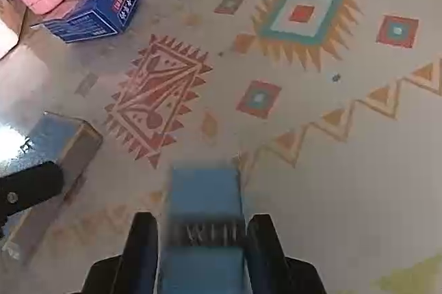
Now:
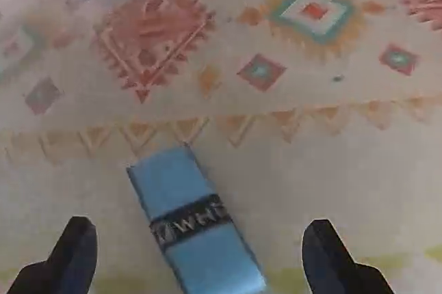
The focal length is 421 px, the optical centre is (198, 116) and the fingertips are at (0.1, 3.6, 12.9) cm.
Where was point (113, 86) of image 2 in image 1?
[129, 159]
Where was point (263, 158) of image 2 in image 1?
[271, 191]
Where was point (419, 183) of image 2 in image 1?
out of view
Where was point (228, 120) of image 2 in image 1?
[234, 162]
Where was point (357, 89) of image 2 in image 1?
[358, 80]
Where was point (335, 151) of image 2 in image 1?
[345, 158]
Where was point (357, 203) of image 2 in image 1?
[380, 211]
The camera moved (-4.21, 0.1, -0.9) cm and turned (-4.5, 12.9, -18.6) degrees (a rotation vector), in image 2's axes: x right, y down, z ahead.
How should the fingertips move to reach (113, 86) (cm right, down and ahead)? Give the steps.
Same point in image 1: (129, 159)
Lens distortion: small
Without the rotation = (129, 159) rotated by (4.5, -12.9, 18.6) degrees = (23, 86)
Parallax in x = 23 - 113 = -90 px
Pixels from centre = 23 - 198 = -175 px
Depth = (focal length · move right - pixels from centre · move ahead) / parallax = (421 · (-4.21) - (-175) · (-0.9)) / (-90) = (-1772.41 - 157.5) / (-90) = -1929.91 / (-90) = 21.4 cm
Right of the camera = (x - centre x) · depth / focal length = (113 - 198) · 21.4 / 421 = -4.3 cm
Down from the camera = (y - centre y) · depth / focal length = (86 - 116) · 21.4 / 421 = -1.5 cm
Offset = (right, down, depth) - fingertips = (-4.3, -1.5, 21.4) - (0.1, 3.6, 12.9) = (-4.4, -5.1, 8.5) cm
Between the fingers? no
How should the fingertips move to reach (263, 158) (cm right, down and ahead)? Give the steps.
Same point in image 1: (271, 191)
Lens distortion: small
Without the rotation = (271, 191) rotated by (4.5, -12.9, 18.6) degrees = (155, 161)
Parallax in x = 155 - 263 = -108 px
Pixels from centre = 155 - 198 = -43 px
Depth = (focal length · move right - pixels from centre · move ahead) / parallax = (421 · (-4.21) - (-43) · (-0.9)) / (-108) = (-1772.41 - 38.7) / (-108) = -1811.11 / (-108) = 16.8 cm
Right of the camera = (x - centre x) · depth / focal length = (263 - 198) · 16.8 / 421 = 2.6 cm
Down from the camera = (y - centre y) · depth / focal length = (158 - 116) · 16.8 / 421 = 1.7 cm
Offset = (right, down, depth) - fingertips = (2.6, 1.7, 16.8) - (0.1, 3.6, 12.9) = (2.5, -1.9, 3.9) cm
Between the fingers? no
